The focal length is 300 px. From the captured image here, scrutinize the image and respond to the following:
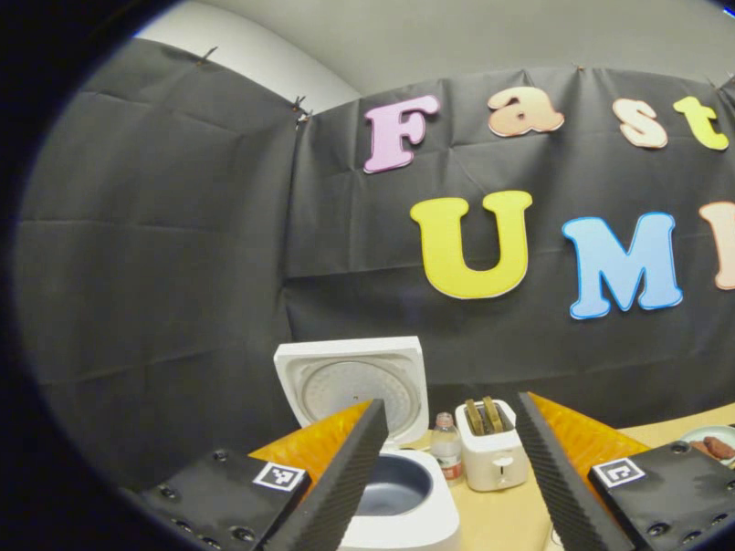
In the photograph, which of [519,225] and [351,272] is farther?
[351,272]

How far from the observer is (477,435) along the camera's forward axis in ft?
1.610

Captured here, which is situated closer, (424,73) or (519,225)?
(519,225)

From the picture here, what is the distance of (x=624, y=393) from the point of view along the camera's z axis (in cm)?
51.3

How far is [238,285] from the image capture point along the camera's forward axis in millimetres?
943

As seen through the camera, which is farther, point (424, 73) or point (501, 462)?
point (424, 73)

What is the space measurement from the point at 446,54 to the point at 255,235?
7.792ft

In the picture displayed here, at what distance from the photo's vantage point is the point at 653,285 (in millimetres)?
492

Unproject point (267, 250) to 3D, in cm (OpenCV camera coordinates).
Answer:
(-38.9, -10.4, 106.7)

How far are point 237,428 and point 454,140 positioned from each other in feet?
4.286

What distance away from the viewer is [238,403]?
82.8 centimetres

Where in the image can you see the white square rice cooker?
[401,525]

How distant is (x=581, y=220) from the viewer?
61.7 centimetres

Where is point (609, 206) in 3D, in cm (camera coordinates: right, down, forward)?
(64.7, -22.5, 57.4)

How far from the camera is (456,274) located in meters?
0.790

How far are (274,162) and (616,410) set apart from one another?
159.4 cm

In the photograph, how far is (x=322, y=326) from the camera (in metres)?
1.013

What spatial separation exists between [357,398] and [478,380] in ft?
1.433
